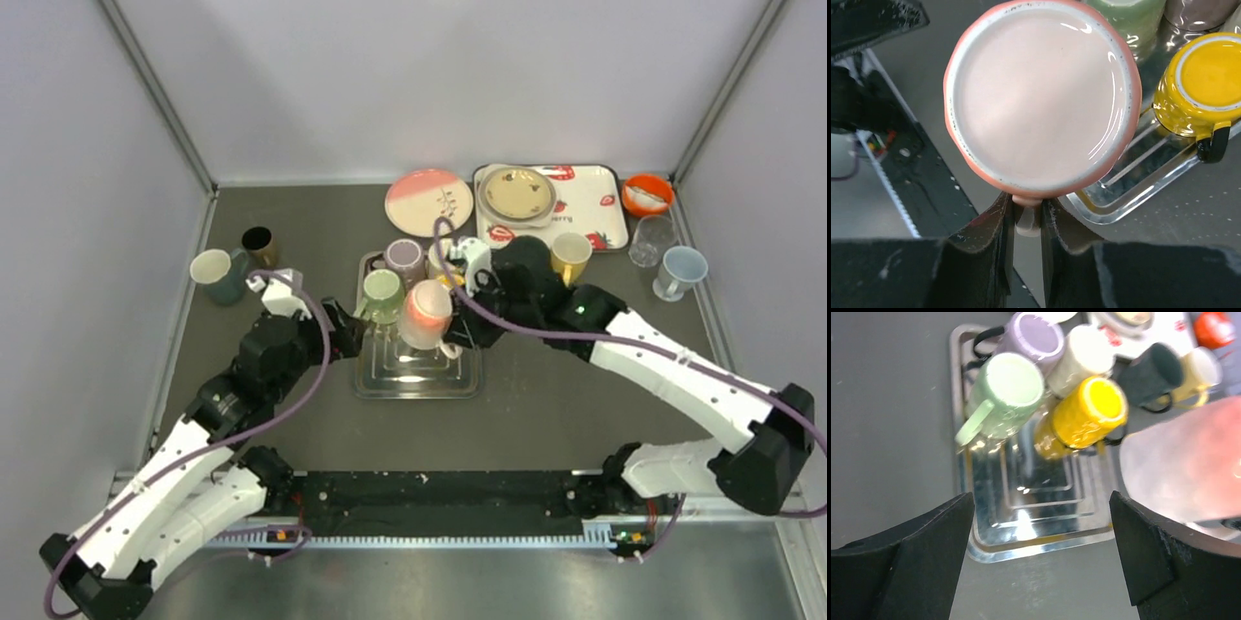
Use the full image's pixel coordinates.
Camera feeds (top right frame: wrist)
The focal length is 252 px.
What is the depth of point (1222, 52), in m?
0.224
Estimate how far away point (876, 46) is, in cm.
48.9
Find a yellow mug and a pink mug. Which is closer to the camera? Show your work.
Yellow mug: pixel (1202, 84), depth ≈ 22.8 cm
Pink mug: pixel (1042, 96), depth ≈ 9.0 cm
Compare the depths: 9.0 < 22.8
Closer to the camera: pink mug
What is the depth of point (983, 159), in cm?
9.5
